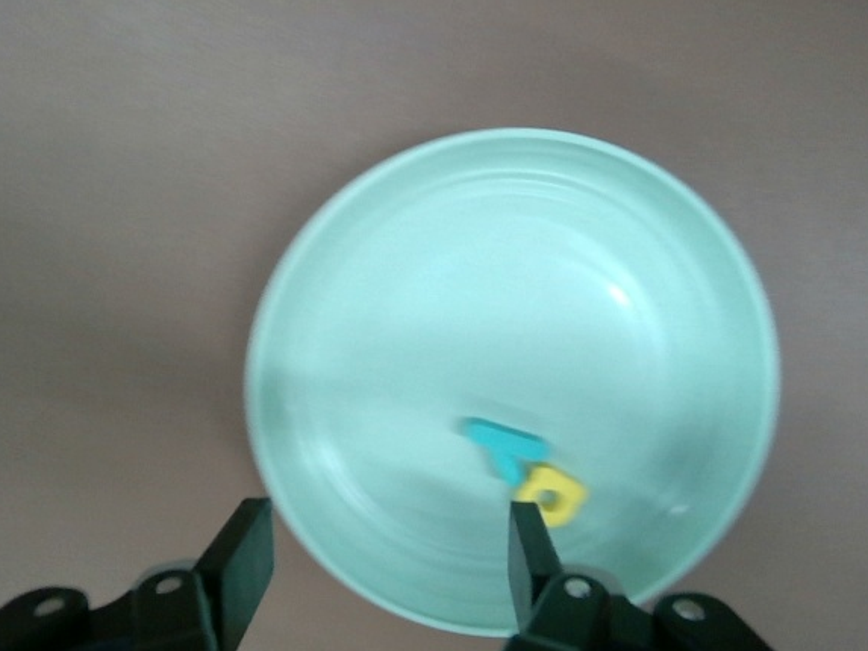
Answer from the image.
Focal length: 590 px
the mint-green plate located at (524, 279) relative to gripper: right by 2 inches; up by 3 inches; forward by 3 inches
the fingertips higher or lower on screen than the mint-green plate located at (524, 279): lower
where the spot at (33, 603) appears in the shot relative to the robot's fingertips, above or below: below
